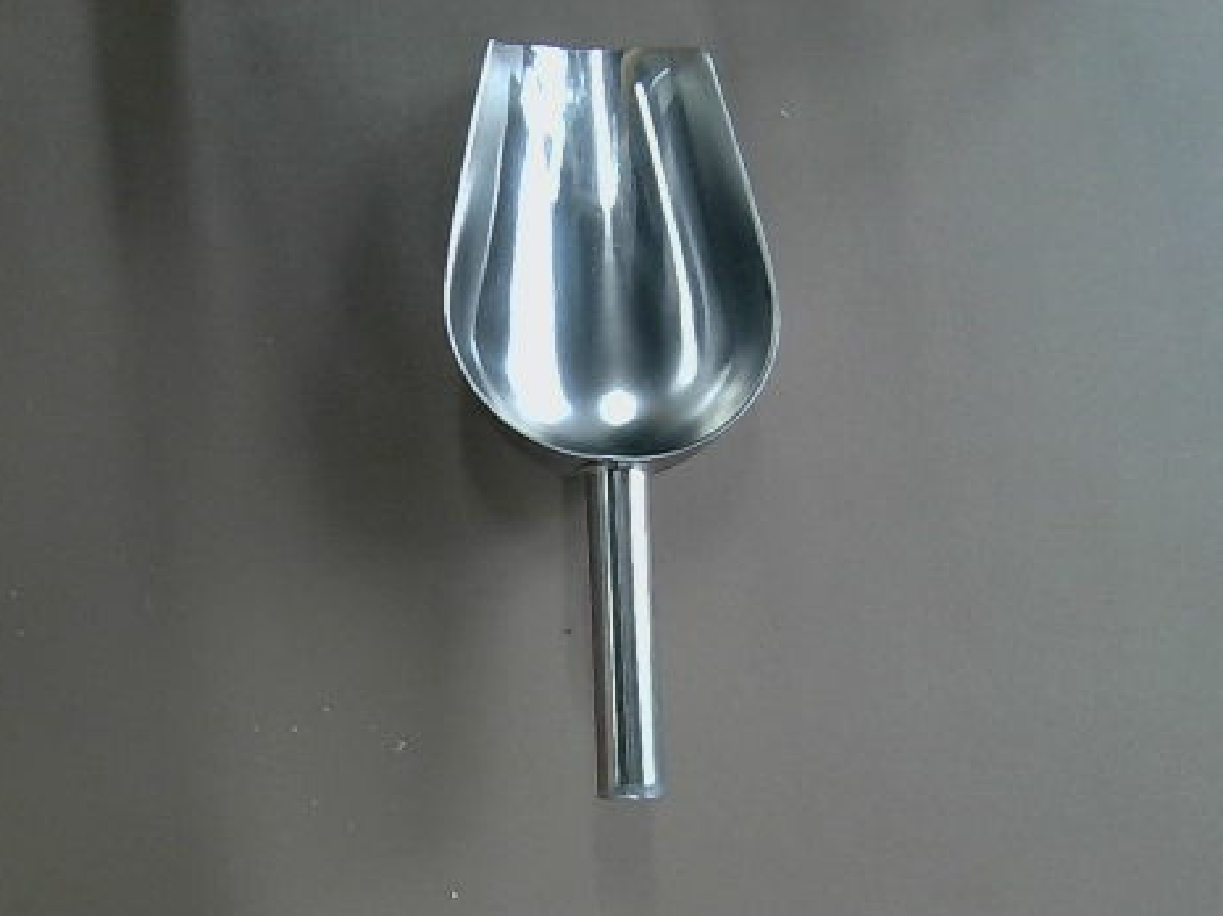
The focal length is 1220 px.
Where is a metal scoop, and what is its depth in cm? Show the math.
Pixel: (614, 322)
Edges: (612, 51), (612, 796)
Size in pixels = 796 - 51 = 745 px
Real size ≈ 23.0 cm
Depth = focal length × real size / size in pixels = 1220 × 23.0 / 745 = 37.7 cm
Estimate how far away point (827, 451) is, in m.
0.392
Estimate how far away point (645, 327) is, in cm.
36.2
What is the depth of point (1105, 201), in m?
0.404
